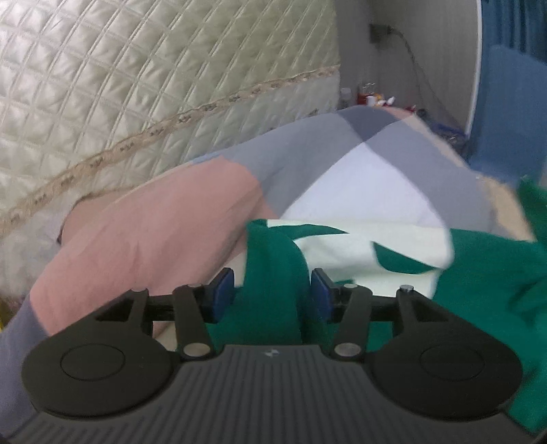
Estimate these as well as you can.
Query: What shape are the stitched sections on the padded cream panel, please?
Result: Diamond-shaped
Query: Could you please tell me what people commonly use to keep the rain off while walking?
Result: An umbrella
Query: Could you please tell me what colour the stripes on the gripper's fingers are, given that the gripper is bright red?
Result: The gripper is black, not red.
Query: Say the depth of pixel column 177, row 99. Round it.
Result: Its depth is about 42 centimetres.
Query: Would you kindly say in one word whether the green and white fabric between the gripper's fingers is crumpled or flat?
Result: Crumpled
